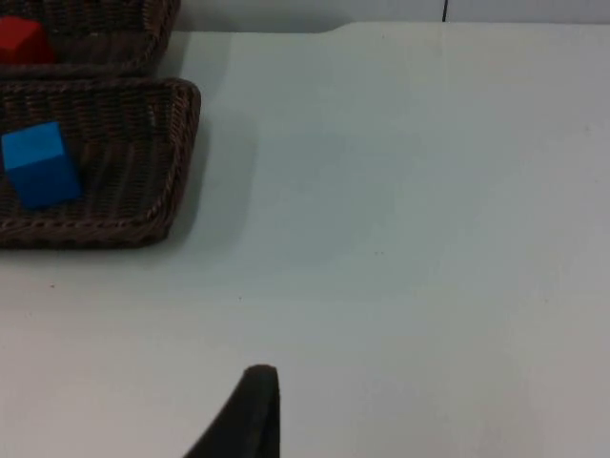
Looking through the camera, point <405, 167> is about 0.56 meters away.
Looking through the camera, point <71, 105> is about 0.57 meters away.
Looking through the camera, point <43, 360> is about 0.44 meters away.
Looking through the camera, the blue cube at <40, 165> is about 0.50 meters away.
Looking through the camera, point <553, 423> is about 0.39 meters away.
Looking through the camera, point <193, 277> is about 0.49 meters away.
